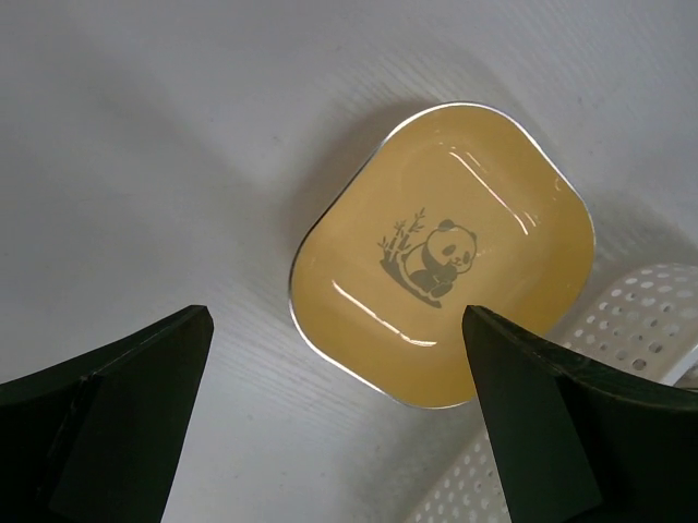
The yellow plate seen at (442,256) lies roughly 112 mm from the fingertips.
